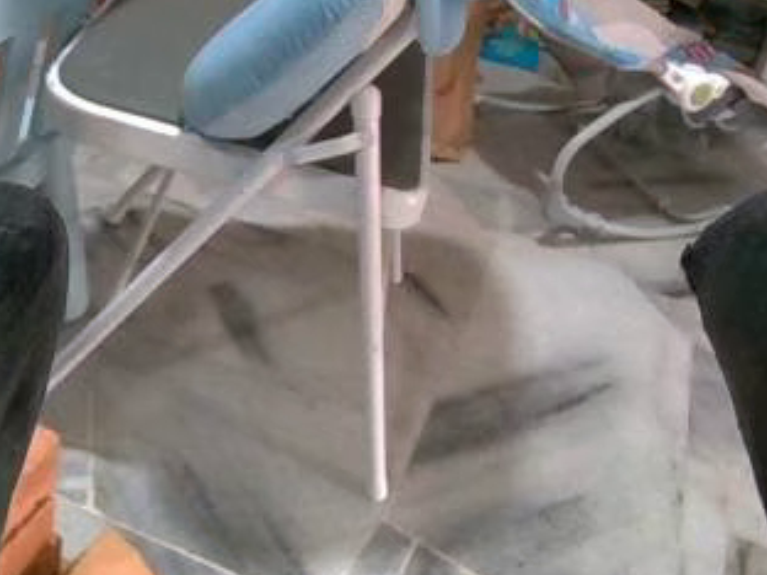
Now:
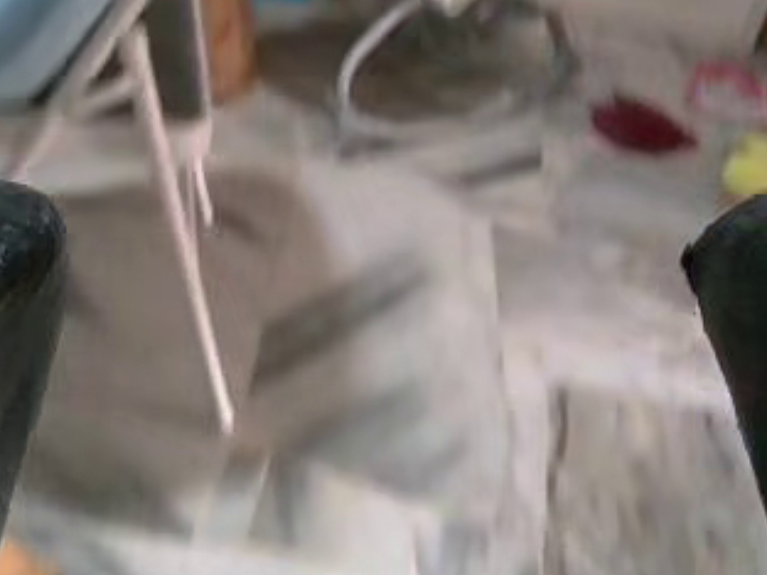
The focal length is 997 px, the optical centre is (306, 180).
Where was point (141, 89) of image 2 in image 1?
[366, 145]
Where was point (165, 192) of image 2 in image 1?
[367, 255]
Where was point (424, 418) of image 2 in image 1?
[586, 540]
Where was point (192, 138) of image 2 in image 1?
[405, 200]
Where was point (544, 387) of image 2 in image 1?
[725, 537]
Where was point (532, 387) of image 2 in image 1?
[711, 534]
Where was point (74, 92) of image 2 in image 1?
[300, 139]
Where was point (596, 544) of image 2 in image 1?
out of view
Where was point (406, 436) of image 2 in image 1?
[565, 554]
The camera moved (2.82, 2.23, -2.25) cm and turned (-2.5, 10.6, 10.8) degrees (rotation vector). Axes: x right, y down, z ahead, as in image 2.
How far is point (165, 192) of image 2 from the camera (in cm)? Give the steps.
Match in image 1: (367, 255)
Lens distortion: small
With the camera's turn undone = (367, 255) rotated by (2.5, -10.6, -10.8) degrees = (192, 216)
Disparity in x = 192 − 165 = 27 px
Pixels from centre = 192 − 306 = -114 px
Depth = (focal length × move right − pixels from centre × move ahead) / disparity = (997 × 2.82 − (-114) × (-2.25)) / 27 = (2811.54 − 256.5) / 27 = 2555.04 / 27 = 94.6 cm
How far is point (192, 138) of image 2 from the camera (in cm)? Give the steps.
Match in image 1: (405, 200)
Lens distortion: small
With the camera's turn undone = (405, 200) rotated by (2.5, -10.6, -10.8) degrees = (219, 155)
Disparity in x = 219 − 192 = 27 px
Pixels from centre = 219 − 306 = -87 px
Depth = (focal length × move right − pixels from centre × move ahead) / disparity = (997 × 2.82 − (-87) × (-2.25)) / 27 = (2811.54 − 195.75) / 27 = 2615.79 / 27 = 96.9 cm
